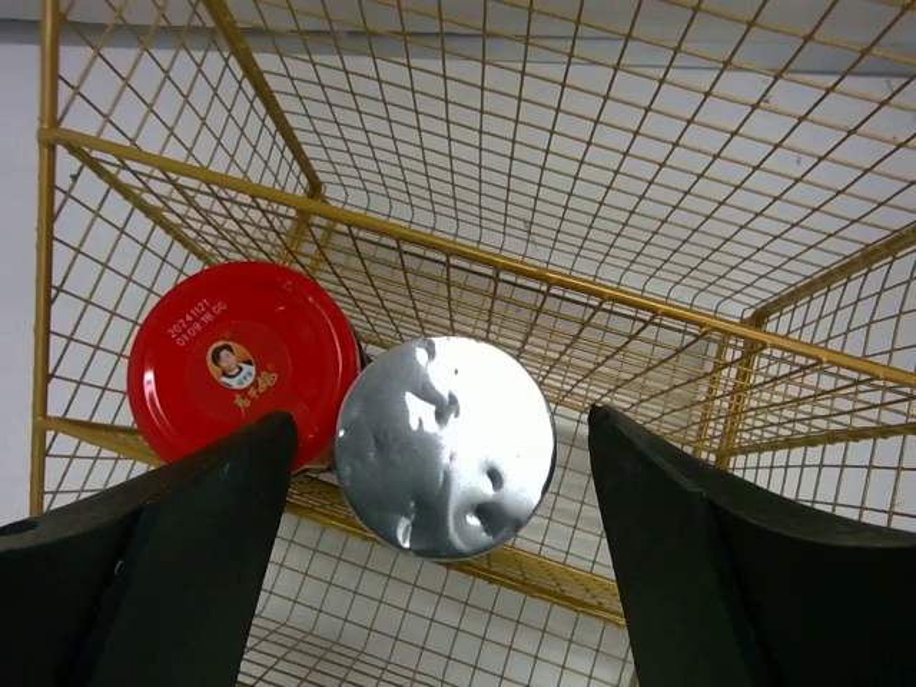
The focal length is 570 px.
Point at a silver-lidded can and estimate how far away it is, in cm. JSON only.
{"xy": [447, 440], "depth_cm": 14.1}
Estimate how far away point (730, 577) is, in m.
0.072
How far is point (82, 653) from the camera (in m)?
0.068
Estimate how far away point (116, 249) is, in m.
0.356
